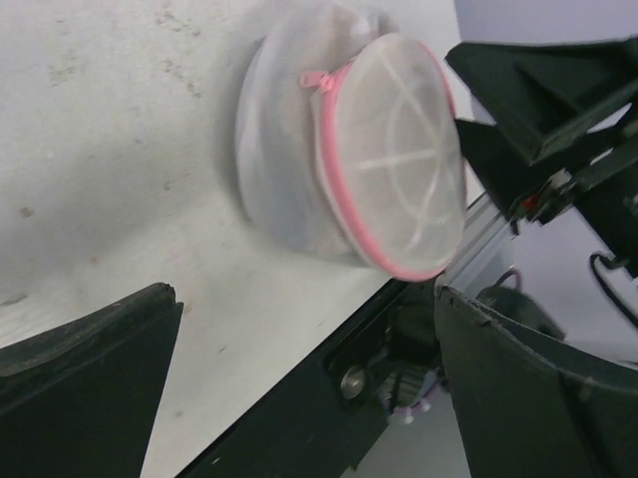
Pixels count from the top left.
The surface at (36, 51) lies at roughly 21.7 cm from the camera.
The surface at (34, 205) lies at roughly 22.0 cm from the camera.
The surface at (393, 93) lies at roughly 25.7 cm from the camera.
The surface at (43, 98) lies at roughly 22.0 cm from the camera.
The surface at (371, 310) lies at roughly 42.0 cm from the camera.
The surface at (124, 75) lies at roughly 24.7 cm from the camera.
